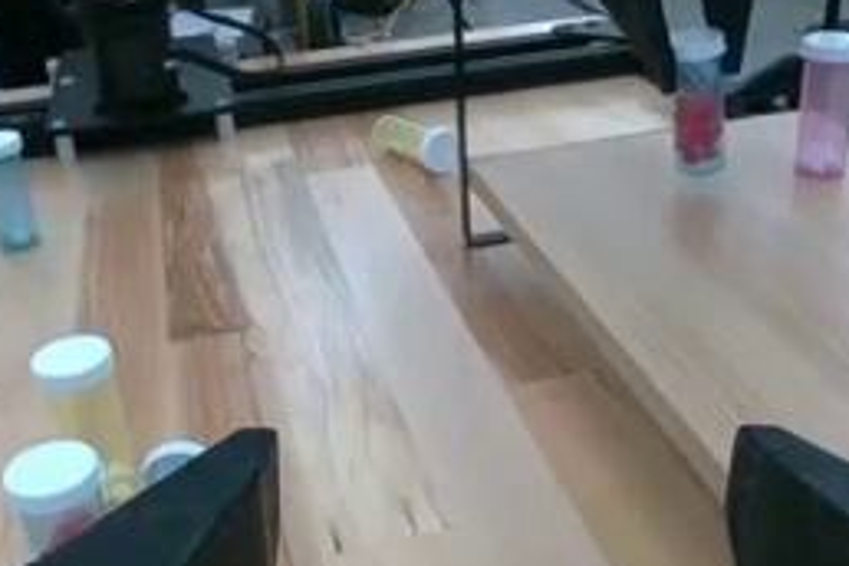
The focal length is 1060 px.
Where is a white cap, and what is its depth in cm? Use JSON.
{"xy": [74, 363], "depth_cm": 34.9}
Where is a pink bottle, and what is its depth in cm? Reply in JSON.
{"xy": [834, 51], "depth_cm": 45.9}
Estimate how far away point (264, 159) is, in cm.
69.4
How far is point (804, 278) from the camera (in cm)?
40.1
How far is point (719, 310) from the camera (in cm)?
38.3
